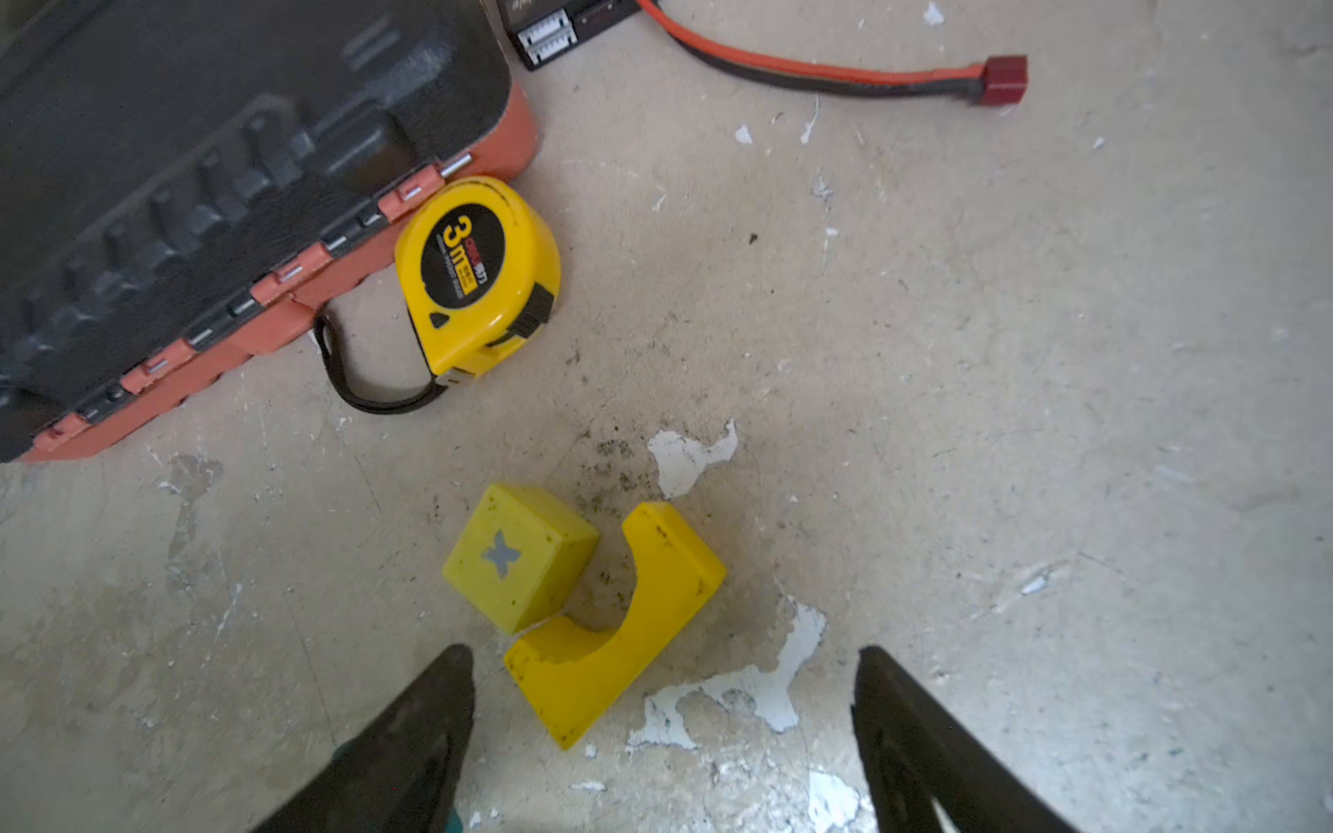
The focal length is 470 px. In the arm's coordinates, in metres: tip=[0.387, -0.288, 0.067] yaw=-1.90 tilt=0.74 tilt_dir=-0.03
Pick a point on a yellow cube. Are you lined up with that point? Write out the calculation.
Yellow cube: at (516, 559)
Spot straight below the gripper: (702, 629)
Offset right in the picture ≈ -0.047 m
Offset up in the picture ≈ 0.020 m
Picture right, in the arm's axes = (cos(yaw), sin(yaw)) = (cos(-1.90), sin(-1.90)) = (-0.323, -0.946)
Picture up, in the arm's axes = (-sin(yaw), cos(yaw)) = (0.946, -0.323)
Move = offset right × picture right + offset up × picture up = -0.047 × (-0.323, -0.946) + 0.020 × (0.946, -0.323) = (0.034, 0.038) m
New position = tip + move = (0.387, -0.288) + (0.034, 0.038) = (0.421, -0.250) m
Length of the move = √(0.034² + 0.038²) = 0.051 m
Lined up (within 0.02 m)? 0.051 ≥ 0.02, so no
